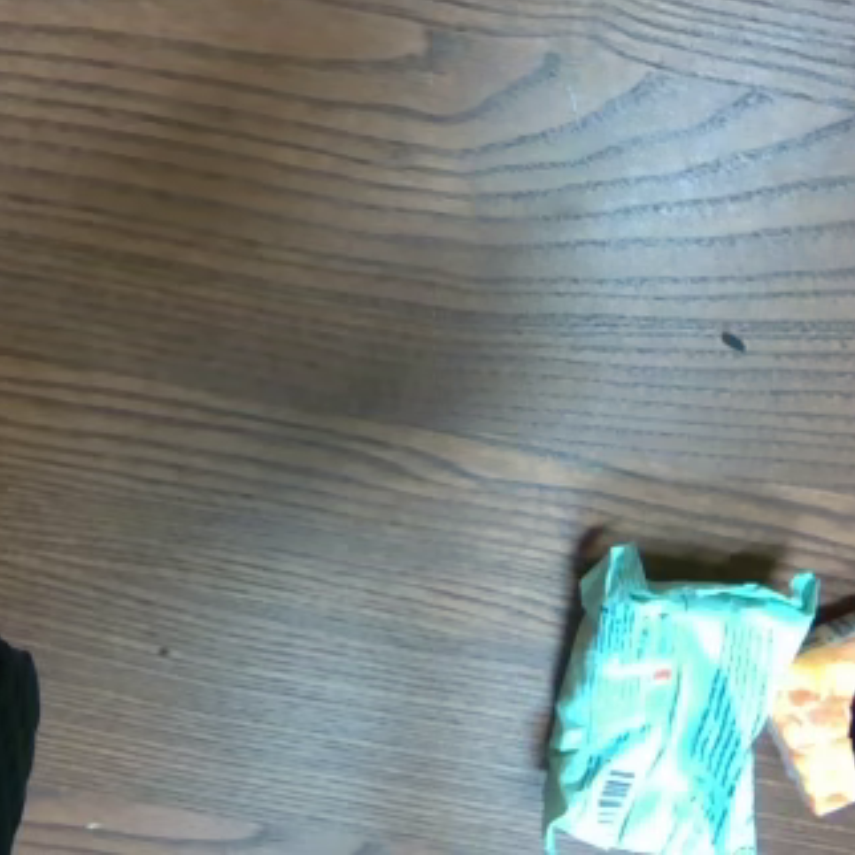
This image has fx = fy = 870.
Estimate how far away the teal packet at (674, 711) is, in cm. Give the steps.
Actual size ≈ 6.4 cm
Edges: (565, 690), (760, 729)
Apparent size = sqrt((760 - 565)^2 + (729 - 690)^2) = 199 px
Depth = focal length * actual size / apparent size = 870 * 6.4 / 199 = 28.0 cm
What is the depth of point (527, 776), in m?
0.313
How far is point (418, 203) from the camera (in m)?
0.264
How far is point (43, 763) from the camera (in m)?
0.314
